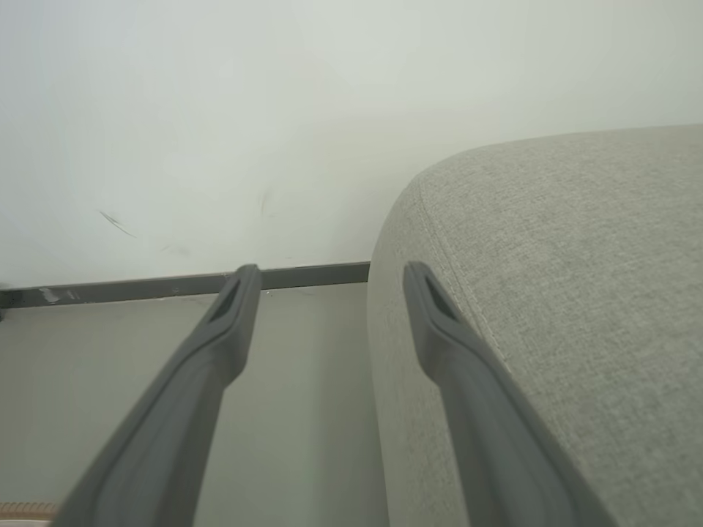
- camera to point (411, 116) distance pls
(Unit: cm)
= 53.7
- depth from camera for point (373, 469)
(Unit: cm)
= 44.9
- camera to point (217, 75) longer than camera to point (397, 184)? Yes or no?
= no
